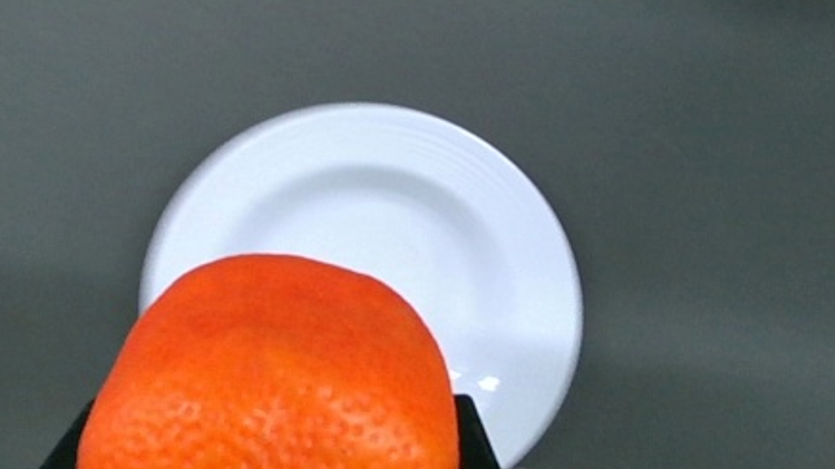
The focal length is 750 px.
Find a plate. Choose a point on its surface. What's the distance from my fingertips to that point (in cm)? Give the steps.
Where the fingertips would meet: at (282, 461), depth: about 16.4 cm
Plate: at (385, 192), depth: about 38.6 cm
Forward = object depth - fingertip depth = 38.6 - 16.4 = 22.2 cm
Right of the fingertips: about 4.0 cm
Down from the fingertips: about -5.6 cm
Straight-line distance = sqrt(forward^2 + right^2 + down^2) = sqrt(22.2^2 + 4.0^2 + (-5.6)^2) = 23.2 cm
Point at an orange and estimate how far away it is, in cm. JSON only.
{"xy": [270, 448], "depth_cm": 11.1}
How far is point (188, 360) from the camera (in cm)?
12.0
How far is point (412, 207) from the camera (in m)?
0.388
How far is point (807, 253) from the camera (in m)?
0.396
